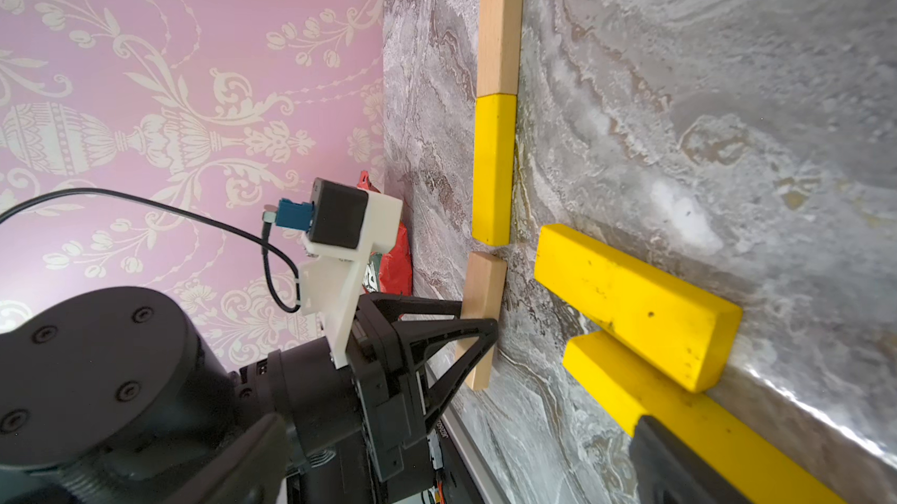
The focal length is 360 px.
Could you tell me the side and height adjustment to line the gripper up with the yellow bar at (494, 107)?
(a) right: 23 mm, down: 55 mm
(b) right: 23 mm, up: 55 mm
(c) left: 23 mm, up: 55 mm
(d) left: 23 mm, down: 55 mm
b
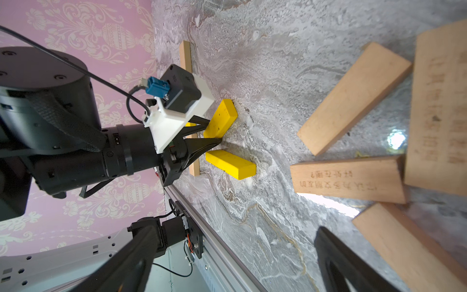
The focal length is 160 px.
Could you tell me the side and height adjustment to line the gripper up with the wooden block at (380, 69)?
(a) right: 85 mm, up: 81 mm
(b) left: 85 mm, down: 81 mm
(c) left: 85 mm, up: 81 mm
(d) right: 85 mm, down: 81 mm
a
